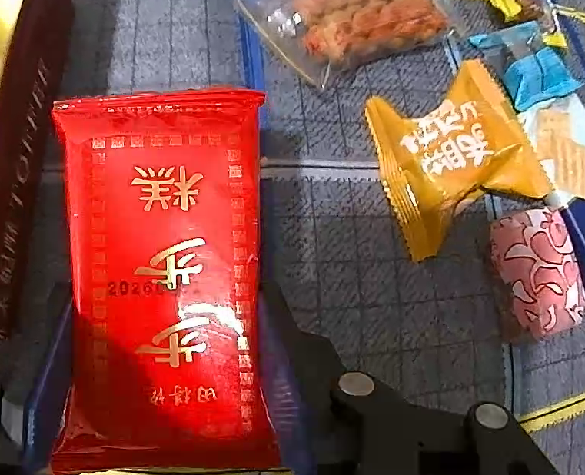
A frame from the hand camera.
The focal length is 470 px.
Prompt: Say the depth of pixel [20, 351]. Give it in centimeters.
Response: around 8.0 cm

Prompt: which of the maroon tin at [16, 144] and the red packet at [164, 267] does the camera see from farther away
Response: the maroon tin

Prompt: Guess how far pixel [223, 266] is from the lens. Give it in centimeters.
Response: around 10.4 cm

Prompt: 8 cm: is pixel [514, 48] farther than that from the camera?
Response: yes

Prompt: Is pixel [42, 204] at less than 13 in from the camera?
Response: yes

